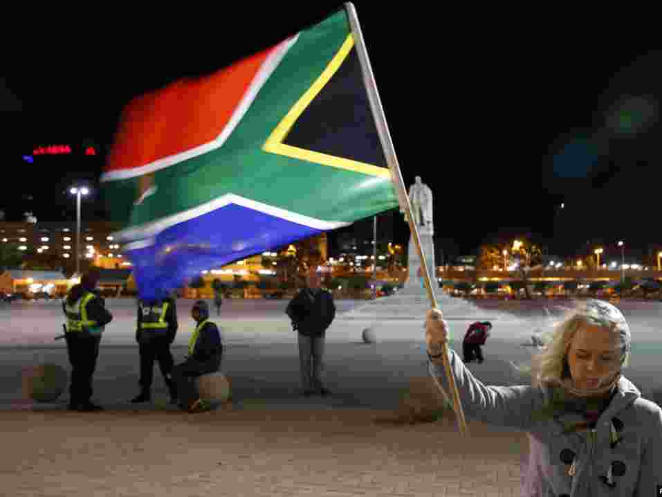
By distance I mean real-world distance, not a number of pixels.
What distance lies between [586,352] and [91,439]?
7777mm

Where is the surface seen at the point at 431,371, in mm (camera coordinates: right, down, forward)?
(349, 424, 2935)

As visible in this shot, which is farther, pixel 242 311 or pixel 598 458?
pixel 242 311

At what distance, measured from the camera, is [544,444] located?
2618 mm

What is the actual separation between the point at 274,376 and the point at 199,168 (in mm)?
10687

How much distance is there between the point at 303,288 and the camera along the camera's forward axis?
13.8 metres

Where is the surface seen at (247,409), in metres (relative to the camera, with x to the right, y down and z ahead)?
(-1.12, 2.17, 11.49)

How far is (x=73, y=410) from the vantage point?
1136 cm

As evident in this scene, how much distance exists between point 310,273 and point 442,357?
35.7 ft

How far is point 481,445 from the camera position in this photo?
898 cm

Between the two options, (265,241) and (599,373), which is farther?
(265,241)

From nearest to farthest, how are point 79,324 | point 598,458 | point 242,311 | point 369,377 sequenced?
point 598,458
point 79,324
point 369,377
point 242,311

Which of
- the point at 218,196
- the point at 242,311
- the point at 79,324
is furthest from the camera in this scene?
the point at 242,311

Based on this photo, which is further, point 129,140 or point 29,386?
point 29,386

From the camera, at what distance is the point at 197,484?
23.8 ft

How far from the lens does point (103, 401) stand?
12.4m

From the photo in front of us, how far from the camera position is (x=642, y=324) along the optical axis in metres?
35.4

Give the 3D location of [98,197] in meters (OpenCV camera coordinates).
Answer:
(-1.78, -0.39, 6.52)

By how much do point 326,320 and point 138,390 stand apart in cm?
330

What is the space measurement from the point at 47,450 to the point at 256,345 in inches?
595

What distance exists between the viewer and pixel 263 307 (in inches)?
2193

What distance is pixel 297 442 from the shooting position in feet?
29.9

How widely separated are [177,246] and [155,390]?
878cm
